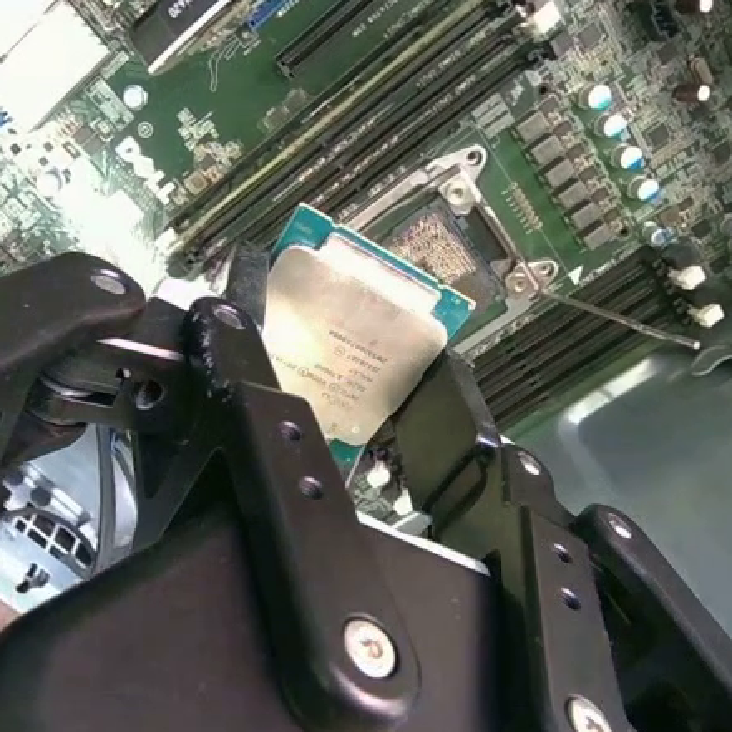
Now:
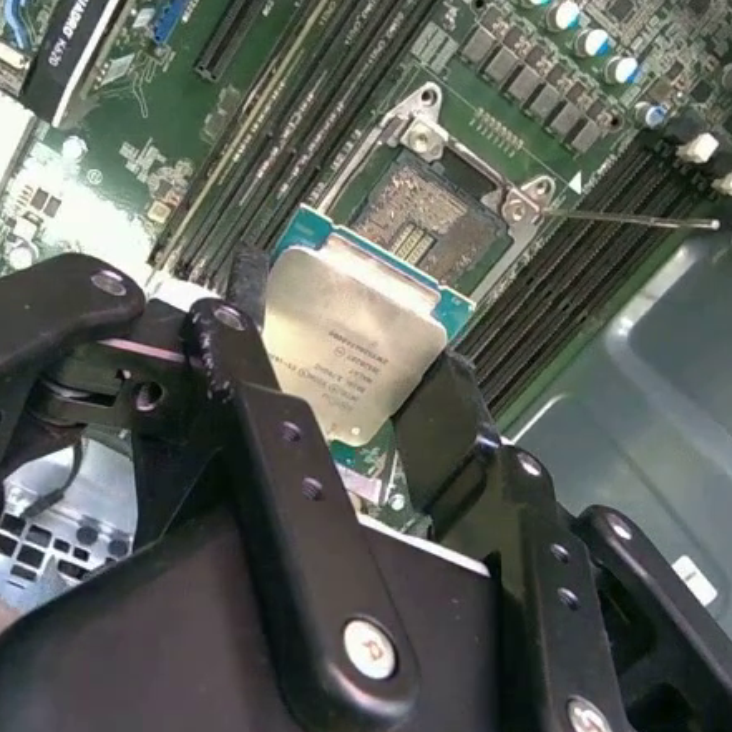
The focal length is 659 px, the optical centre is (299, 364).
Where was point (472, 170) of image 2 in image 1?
[491, 234]
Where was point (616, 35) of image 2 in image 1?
[648, 157]
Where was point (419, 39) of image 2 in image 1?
[482, 103]
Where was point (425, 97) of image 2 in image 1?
[471, 156]
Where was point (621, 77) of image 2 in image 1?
[642, 194]
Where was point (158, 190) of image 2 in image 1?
[201, 162]
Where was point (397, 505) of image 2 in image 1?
hidden
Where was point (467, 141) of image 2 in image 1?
[495, 208]
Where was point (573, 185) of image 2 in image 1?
[573, 275]
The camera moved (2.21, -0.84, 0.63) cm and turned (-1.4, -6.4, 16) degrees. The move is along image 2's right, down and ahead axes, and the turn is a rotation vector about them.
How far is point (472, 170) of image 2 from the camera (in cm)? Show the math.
Same point in image 1: (491, 234)
Lens distortion: small
Corrected for the turn = (491, 234) rotated by (1.4, 6.4, -16) degrees = (526, 152)
Parallax in x = 526 − 472 = 54 px
Pixels from centre = 526 − 299 = 227 px
Depth = (focal length × move right − pixels from centre × move ahead) / parallax = (659 × 2.21 − 227 × 0.63) / 54 = (1456.39 − 143.01) / 54 = 1313.38 / 54 = 24.3 cm
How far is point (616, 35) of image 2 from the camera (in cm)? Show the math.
Same point in image 1: (648, 157)
Lens distortion: small
Corrected for the turn = (648, 157) rotated by (1.4, 6.4, -16) degrees = (671, 20)
Parallax in x = 671 − 616 = 55 px
Pixels from centre = 671 − 299 = 372 px
Depth = (focal length × move right − pixels from centre × move ahead) / parallax = (659 × 2.21 − 372 × 0.63) / 55 = (1456.39 − 234.36) / 55 = 1222.03 / 55 = 22.2 cm
